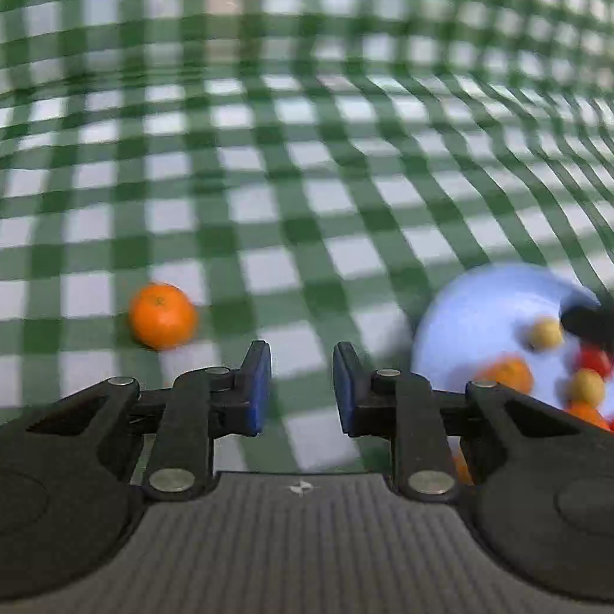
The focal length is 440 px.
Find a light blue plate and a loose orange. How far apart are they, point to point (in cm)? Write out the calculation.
Light blue plate: pixel (469, 323), depth ~ 27.6 cm
Loose orange: pixel (162, 315), depth ~ 23.6 cm
Offset in the image plane ~ 19.0 cm
Depth offset = 27.6 - 23.6 = 4.0 cm
Total distance = sqrt(offset in the image plane**2 + depth offset**2) = sqrt(19.0**2 + 4.0**2) = 19.4 cm
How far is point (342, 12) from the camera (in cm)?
43.1
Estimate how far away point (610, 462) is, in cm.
5.4
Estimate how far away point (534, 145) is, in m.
0.450
